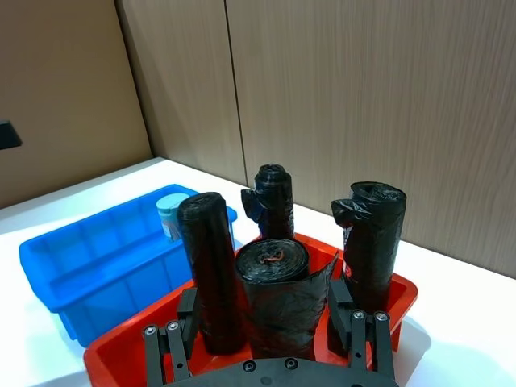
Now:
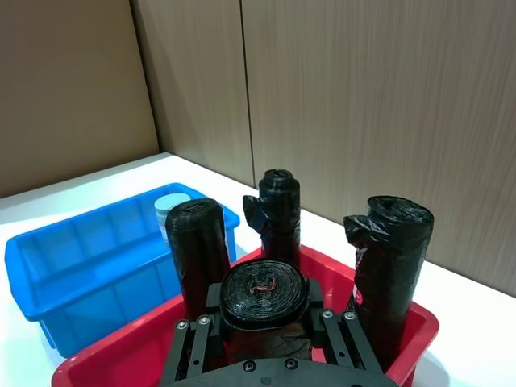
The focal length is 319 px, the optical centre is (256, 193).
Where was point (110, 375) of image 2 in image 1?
[132, 354]
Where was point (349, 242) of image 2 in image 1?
[337, 223]
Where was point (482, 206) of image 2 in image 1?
[454, 189]
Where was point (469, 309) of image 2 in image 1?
[447, 281]
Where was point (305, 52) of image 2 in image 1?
[288, 57]
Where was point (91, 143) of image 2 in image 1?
[85, 151]
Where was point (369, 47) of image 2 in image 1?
[347, 50]
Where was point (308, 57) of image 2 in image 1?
[292, 61]
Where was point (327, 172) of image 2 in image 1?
[315, 166]
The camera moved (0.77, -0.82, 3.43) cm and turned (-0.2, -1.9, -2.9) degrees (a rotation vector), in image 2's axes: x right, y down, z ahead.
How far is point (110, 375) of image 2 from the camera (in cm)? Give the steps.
In image 1: (132, 354)
Lens distortion: small
Corrected for the turn = (132, 354) rotated by (0.2, 1.9, 2.9) degrees = (136, 344)
Parallax in y = 344 - 375 = -31 px
Pixels from centre = 344 - 193 = 151 px
Depth = (focal length · move down - pixels from centre · move ahead) / parallax = (319 · (-0.82) - 151 · 3.43) / (-31) = (-261.58 - 517.93) / (-31) = -779.51 / (-31) = 25.1 cm
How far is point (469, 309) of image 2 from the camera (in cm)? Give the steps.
In image 1: (447, 281)
Lens distortion: small
Corrected for the turn = (447, 281) rotated by (0.2, 1.9, 2.9) degrees = (457, 292)
Parallax in y = 292 - 309 = -17 px
Pixels from centre = 292 - 193 = 99 px
Depth = (focal length · move down - pixels from centre · move ahead) / parallax = (319 · (-0.82) - 99 · 3.43) / (-17) = (-261.58 - 339.57) / (-17) = -601.15 / (-17) = 35.4 cm
